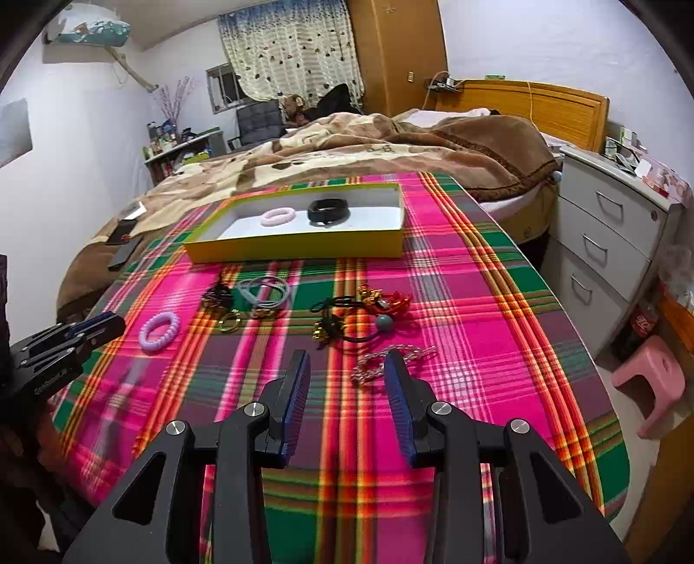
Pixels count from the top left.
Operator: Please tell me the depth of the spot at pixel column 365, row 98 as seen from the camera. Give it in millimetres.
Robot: 2099 mm
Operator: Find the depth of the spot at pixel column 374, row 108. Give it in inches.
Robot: 77.5 in
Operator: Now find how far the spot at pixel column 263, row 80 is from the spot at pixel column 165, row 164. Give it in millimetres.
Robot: 1266 mm
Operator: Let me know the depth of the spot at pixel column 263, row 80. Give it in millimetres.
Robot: 1916 mm
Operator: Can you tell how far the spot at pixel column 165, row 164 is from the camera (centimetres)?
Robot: 196.7 cm
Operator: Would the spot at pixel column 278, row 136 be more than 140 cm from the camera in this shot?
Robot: Yes
